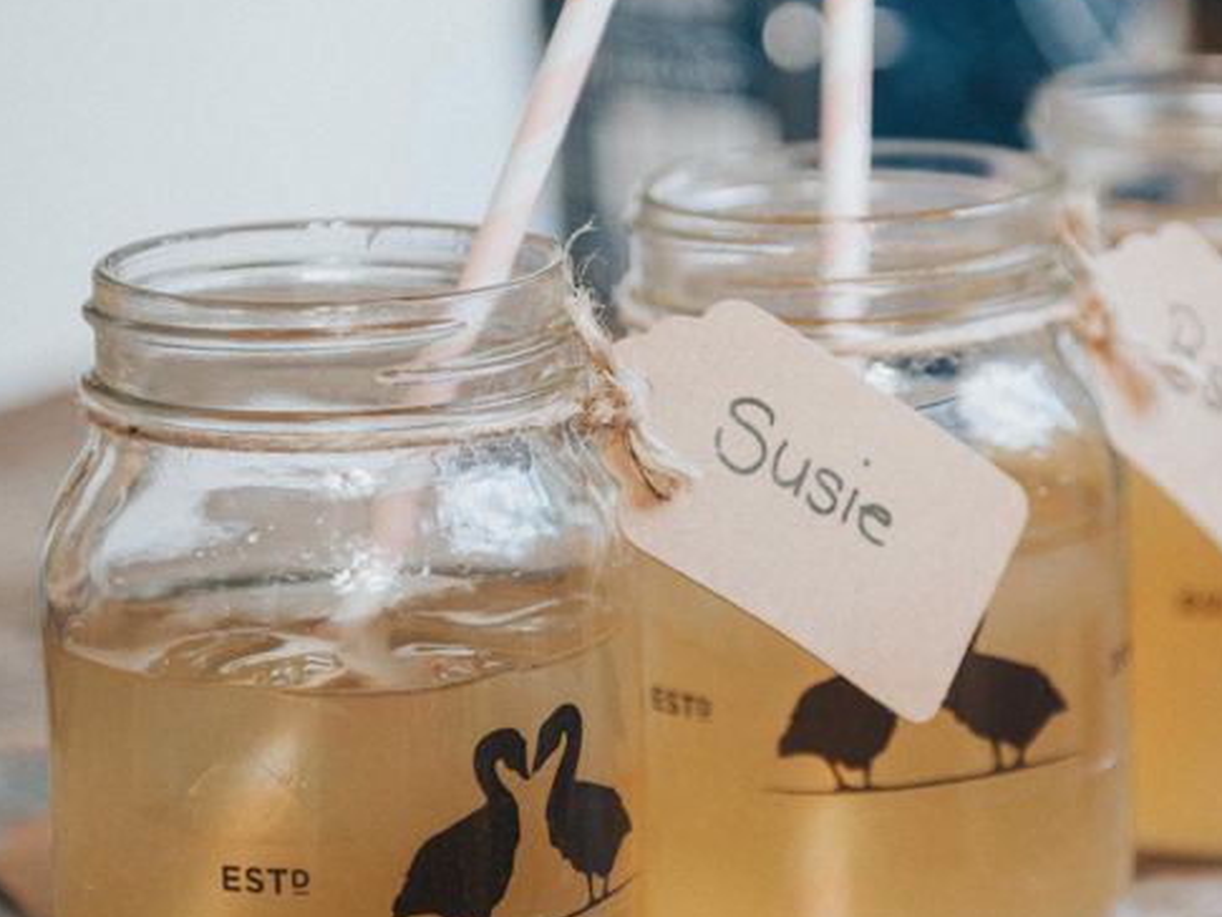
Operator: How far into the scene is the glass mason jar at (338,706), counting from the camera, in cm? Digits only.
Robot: 54.7
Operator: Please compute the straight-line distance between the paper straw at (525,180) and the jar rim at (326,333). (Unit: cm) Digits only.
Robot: 4.2
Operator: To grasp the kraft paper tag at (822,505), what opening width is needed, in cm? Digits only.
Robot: 3.7
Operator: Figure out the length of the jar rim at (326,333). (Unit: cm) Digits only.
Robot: 6.6
